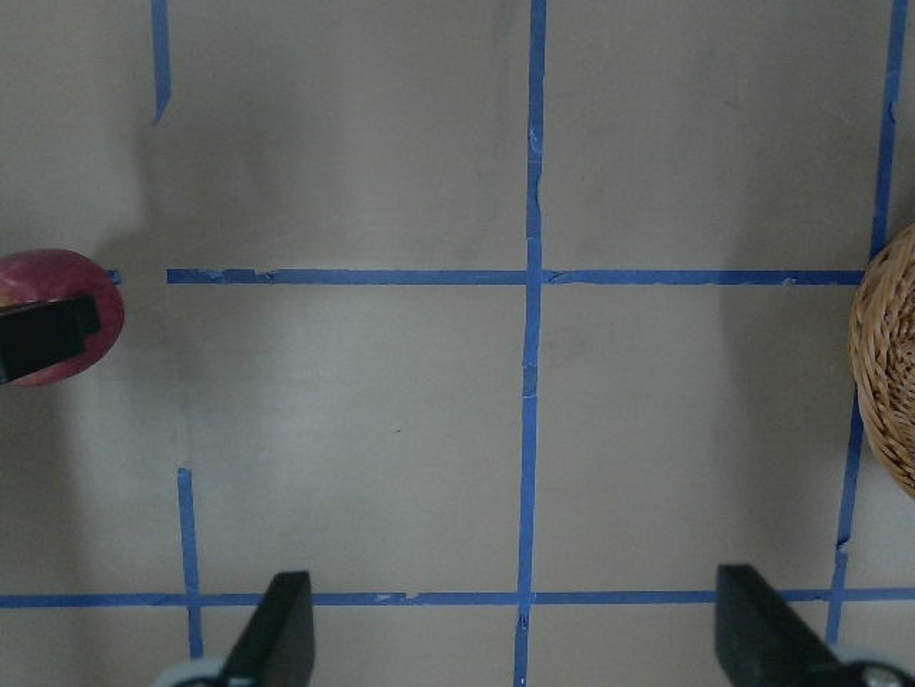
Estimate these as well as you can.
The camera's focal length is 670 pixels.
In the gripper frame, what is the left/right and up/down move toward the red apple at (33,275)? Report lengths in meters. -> 0.236 meters left, 0.072 meters up.
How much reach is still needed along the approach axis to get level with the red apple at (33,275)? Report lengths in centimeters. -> Roughly 19.5 centimeters.
